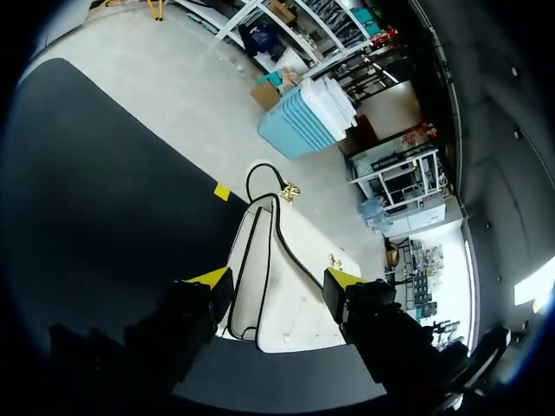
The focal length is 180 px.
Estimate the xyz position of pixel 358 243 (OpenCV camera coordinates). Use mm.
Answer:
(1349, 627, 2800)

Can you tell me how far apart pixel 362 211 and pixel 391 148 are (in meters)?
1.367

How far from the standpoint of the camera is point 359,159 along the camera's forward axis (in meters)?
3.331

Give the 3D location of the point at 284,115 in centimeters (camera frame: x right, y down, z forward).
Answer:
(6.1, -72.4, 134.5)

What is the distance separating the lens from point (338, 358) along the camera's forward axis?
25.1cm

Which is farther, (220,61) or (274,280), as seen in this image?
(220,61)

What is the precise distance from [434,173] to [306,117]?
10.910 ft

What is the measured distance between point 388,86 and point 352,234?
12.494ft

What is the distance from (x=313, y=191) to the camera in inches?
80.65

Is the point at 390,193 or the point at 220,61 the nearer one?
the point at 220,61

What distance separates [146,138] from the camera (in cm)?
13.3

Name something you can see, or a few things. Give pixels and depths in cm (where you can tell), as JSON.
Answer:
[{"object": "small gold-coloured fitting", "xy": [288, 191], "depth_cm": 20.3}, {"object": "thin black strap", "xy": [249, 179]}]

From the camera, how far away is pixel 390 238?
4.458 meters

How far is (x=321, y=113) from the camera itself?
4.056 feet

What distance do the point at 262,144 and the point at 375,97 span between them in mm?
3848

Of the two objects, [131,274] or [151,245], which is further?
[151,245]

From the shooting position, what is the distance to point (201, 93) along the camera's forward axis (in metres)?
1.180

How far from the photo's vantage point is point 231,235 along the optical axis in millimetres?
180
